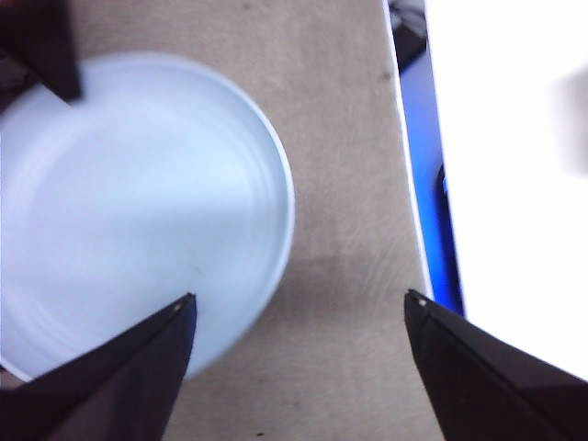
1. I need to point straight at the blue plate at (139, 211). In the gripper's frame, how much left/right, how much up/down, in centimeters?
10.8 cm left, 2.0 cm down
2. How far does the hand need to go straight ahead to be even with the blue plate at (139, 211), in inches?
5.9 in
